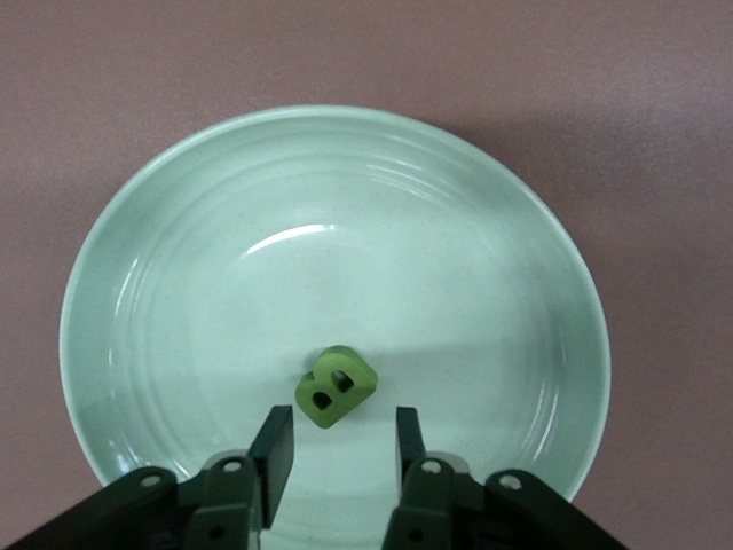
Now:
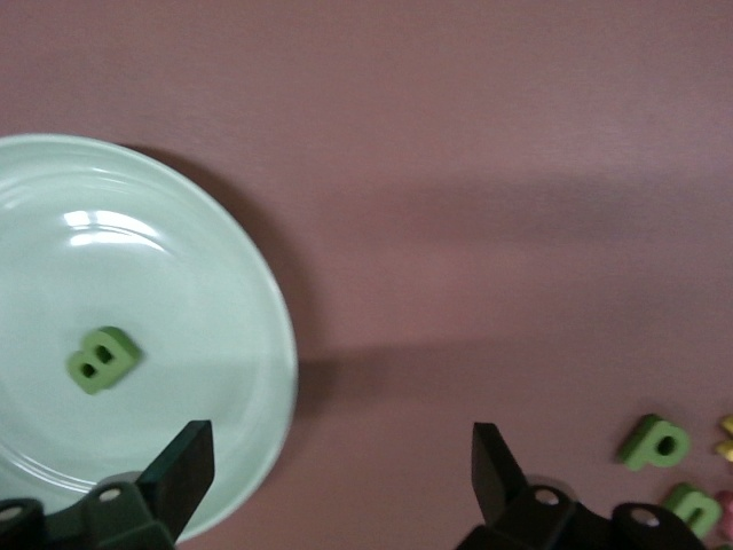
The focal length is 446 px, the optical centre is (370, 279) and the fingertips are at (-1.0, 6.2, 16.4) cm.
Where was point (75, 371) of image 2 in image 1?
[306, 403]
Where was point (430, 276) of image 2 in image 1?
out of view
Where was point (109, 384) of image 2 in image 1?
[347, 415]
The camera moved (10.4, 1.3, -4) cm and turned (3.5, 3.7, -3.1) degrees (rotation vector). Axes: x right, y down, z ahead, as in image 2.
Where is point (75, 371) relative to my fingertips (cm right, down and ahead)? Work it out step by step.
Match in image 1: (306, 403)
Lens distortion: small
With the camera's turn undone = (306, 403) rotated by (-3.5, -3.7, 3.1) degrees = (267, 430)
Shift in x = 267 - 75 = 192 px
Pixels from centre = 267 - 370 = -103 px
Depth = (focal length × move right - pixels from centre × move ahead) / shift = (446 × 10.4 - (-103) × (-4)) / 192 = (4638.4 - 412) / 192 = 4226.4 / 192 = 22.0 cm
Right of the camera ≈ -14.8 cm
Down from the camera ≈ 4.6 cm
From the fingertips = (right, down, depth) - fingertips = (-14.8, 4.6, 22.0) - (-1.0, 6.2, 16.4) = (-13.8, -1.6, 5.6) cm
Would the fingertips close on that exact spot? no
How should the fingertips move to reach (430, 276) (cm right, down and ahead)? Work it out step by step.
Match in image 1: out of view, so can't triangulate
Estimated depth ≈ 22.1 cm
Right of the camera = (x - centre x) × depth / focal length = (430 - 370) × 22.1 / 446 = 3.0 cm
Down from the camera = (y - centre y) × depth / focal length = (276 - 279) × 22.1 / 446 = -0.1 cm
From the fingertips = (right, down, depth) - fingertips = (3.0, -0.1, 22.1) - (-1.0, 6.2, 16.4) = (4.0, -6.3, 5.7) cm
Would the fingertips close on that exact spot? no
